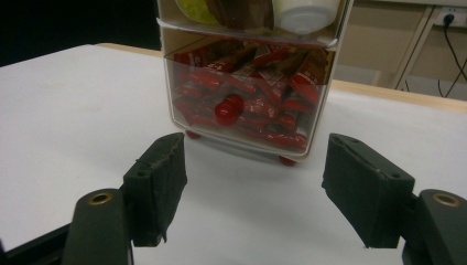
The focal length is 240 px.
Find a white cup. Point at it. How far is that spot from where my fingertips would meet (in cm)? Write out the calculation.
Where the fingertips would meet: at (252, 146), depth ≈ 11.2 cm
White cup: at (304, 16), depth ≈ 13.3 cm
Forward = object depth - fingertip depth = 13.3 - 11.2 = 2.1 cm
Right of the fingertips ≈ 3.1 cm
Down from the fingertips ≈ -7.2 cm
Distance = sqrt(forward^2 + right^2 + down^2) = sqrt(2.1^2 + 3.1^2 + (-7.2)^2) = 8.1 cm
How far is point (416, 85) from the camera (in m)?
1.354
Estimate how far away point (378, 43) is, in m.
1.327
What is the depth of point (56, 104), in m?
0.279
